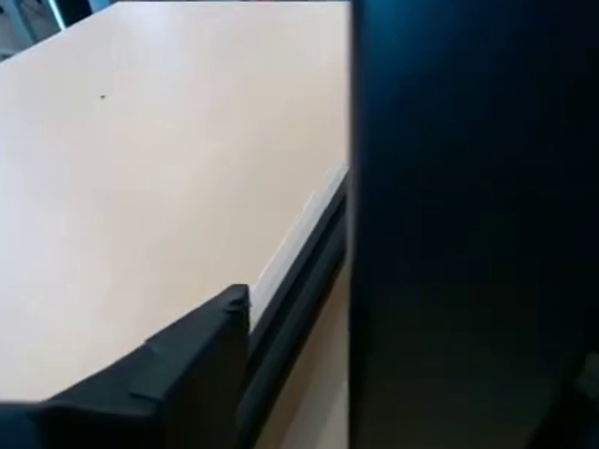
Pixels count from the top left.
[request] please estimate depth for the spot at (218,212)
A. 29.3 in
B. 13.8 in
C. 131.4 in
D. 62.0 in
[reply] B.
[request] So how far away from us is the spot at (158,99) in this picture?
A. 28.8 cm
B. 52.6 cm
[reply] B.
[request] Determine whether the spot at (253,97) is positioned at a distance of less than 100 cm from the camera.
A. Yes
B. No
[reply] A.
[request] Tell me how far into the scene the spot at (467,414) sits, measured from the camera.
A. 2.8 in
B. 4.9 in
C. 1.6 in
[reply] A.
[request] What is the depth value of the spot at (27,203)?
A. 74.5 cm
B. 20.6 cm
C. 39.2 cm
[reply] C.
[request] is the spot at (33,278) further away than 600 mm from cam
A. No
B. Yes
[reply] A.
